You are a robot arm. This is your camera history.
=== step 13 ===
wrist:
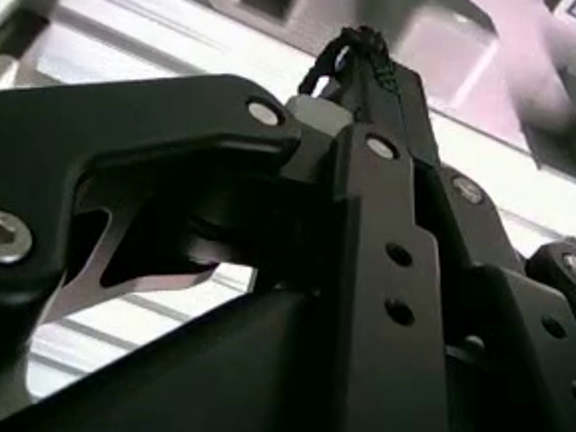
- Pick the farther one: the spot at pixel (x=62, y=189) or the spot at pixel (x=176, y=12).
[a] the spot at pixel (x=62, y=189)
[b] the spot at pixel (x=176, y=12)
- b
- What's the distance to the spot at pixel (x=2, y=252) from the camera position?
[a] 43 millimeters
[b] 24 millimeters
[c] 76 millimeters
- c
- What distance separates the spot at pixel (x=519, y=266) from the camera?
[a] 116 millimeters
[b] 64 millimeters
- a
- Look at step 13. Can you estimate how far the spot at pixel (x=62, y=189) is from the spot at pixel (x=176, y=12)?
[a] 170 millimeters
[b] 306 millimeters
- b
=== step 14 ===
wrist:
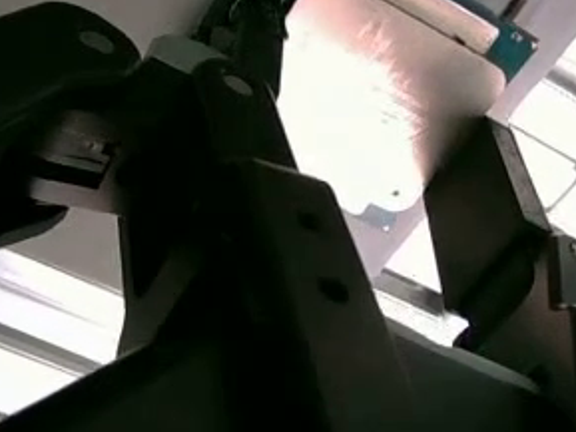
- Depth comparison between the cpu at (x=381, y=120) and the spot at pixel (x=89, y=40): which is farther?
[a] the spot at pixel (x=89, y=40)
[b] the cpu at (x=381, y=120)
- b
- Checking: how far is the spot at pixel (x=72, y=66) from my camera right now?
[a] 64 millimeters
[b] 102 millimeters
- b
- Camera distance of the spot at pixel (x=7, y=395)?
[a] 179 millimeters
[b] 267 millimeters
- b
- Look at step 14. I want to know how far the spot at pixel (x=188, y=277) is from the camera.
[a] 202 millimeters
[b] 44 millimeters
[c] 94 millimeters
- c
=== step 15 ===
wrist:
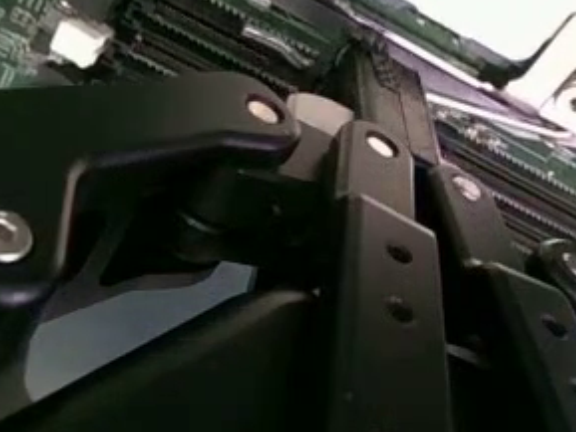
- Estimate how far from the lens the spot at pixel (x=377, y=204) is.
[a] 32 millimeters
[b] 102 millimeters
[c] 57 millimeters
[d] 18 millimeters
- b
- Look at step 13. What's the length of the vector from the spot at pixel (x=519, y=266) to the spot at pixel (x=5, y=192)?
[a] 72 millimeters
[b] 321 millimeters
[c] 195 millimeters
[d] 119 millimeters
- a
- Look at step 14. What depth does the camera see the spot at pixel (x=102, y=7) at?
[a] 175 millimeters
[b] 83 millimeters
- a
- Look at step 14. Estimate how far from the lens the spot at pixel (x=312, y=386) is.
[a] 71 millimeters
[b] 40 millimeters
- a
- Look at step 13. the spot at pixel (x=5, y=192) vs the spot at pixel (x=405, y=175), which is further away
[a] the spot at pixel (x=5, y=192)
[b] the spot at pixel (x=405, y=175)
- b
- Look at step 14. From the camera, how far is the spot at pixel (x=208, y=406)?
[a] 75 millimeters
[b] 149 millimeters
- a
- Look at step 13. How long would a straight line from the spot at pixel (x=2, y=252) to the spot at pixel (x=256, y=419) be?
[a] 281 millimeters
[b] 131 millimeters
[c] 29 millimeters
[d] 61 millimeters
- c
